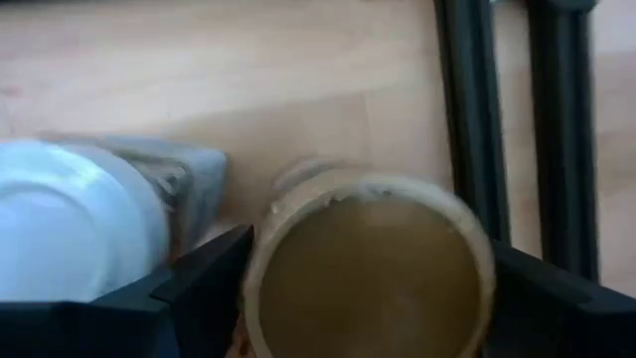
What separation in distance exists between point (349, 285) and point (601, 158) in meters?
0.206

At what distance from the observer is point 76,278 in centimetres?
6.7

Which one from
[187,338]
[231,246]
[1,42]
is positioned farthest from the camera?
[1,42]

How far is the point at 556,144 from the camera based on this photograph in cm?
18.4

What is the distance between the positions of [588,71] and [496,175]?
3.09 inches

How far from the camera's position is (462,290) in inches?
3.12

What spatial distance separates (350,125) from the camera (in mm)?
178

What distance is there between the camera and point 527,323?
7.0 centimetres

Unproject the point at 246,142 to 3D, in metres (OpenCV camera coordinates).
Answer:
(-0.039, -0.020, 0.171)

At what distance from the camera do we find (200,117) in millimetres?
167

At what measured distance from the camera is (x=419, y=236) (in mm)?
77

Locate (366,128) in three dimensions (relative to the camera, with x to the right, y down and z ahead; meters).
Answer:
(0.026, -0.028, 0.179)

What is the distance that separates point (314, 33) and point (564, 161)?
159 mm

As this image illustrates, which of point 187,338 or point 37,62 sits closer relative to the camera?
point 187,338

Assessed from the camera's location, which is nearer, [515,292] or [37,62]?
[515,292]

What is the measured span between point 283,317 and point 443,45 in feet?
0.534

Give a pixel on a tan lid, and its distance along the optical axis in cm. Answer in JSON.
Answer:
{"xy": [373, 268], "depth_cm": 7.7}

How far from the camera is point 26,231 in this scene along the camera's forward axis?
0.065 m
